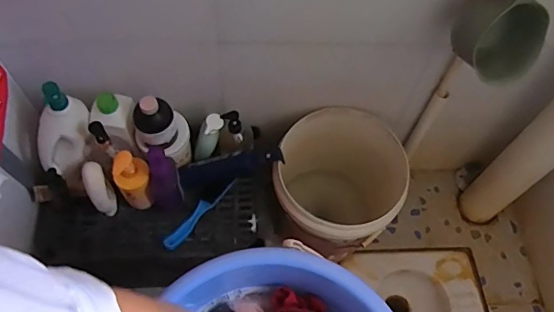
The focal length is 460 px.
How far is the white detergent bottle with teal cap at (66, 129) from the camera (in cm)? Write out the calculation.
Edge pixels: (54, 82), (46, 171)
Real size across the view ≈ 18.0 cm
Size in pixels = √((54 - 46)² + (171 - 82)²) = 89 px
Distance from the camera = focal length · real size / size in pixels = 460 · 18.0 / 89 = 93.0 cm
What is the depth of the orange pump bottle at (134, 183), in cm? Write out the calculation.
Edge pixels: (129, 151), (134, 208)
Real size across the view ≈ 12.4 cm
Size in pixels = √((134 - 129)² + (208 - 151)²) = 57 px
Distance from the camera = focal length · real size / size in pixels = 460 · 12.4 / 57 = 100.1 cm
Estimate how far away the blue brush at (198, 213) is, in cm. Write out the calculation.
Edge pixels: (234, 179), (168, 250)
Real size across the view ≈ 22.5 cm
Size in pixels = √((234 - 168)² + (250 - 179)²) = 97 px
Distance from the camera = focal length · real size / size in pixels = 460 · 22.5 / 97 = 106.7 cm
